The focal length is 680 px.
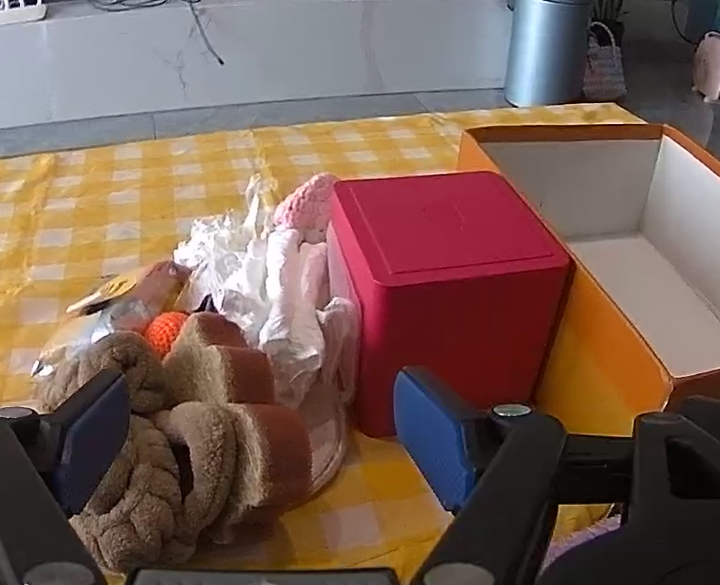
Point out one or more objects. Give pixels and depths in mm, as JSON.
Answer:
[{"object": "red box", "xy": [441, 291], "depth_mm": 350}, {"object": "brown knotted plush", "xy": [140, 469], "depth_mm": 296}]

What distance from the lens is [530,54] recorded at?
186.3 cm

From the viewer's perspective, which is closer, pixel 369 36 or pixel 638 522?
pixel 638 522

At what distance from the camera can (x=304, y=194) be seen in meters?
0.469

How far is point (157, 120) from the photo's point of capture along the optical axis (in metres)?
1.772

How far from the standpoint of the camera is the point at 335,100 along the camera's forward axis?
6.328ft

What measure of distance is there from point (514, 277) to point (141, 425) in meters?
0.206

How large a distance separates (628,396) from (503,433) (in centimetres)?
25.4

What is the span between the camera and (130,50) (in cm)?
168.1

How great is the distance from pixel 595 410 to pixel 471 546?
31.3 centimetres

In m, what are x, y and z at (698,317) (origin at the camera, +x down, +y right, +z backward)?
(0.026, 0.282, -0.516)

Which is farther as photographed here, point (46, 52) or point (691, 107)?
point (691, 107)

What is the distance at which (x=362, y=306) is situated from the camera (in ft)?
1.229

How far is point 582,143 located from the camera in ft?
1.766

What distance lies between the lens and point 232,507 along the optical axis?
0.305 metres

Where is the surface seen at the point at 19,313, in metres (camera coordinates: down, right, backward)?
(0.020, -0.254, -0.467)

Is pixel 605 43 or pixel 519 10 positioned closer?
pixel 519 10

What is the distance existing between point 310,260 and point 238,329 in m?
0.077
